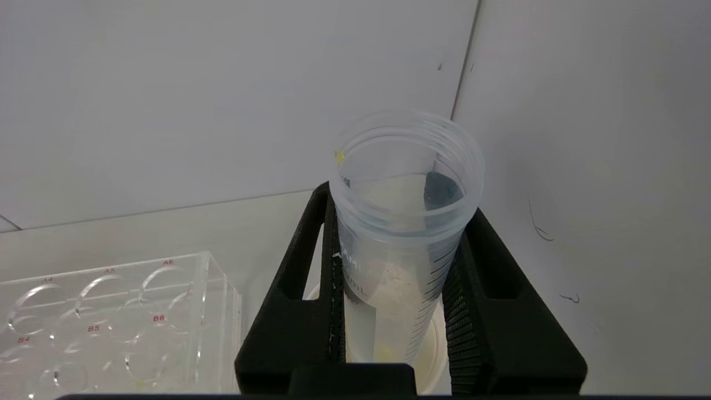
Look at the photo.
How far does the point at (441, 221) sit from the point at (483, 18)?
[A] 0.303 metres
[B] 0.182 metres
B
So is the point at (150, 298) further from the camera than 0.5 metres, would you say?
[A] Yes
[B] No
B
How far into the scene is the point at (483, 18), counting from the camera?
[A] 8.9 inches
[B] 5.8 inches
A
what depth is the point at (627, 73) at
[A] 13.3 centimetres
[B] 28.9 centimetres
A
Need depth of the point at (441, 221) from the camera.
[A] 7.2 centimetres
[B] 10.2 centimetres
B
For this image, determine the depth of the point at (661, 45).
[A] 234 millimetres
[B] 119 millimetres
B
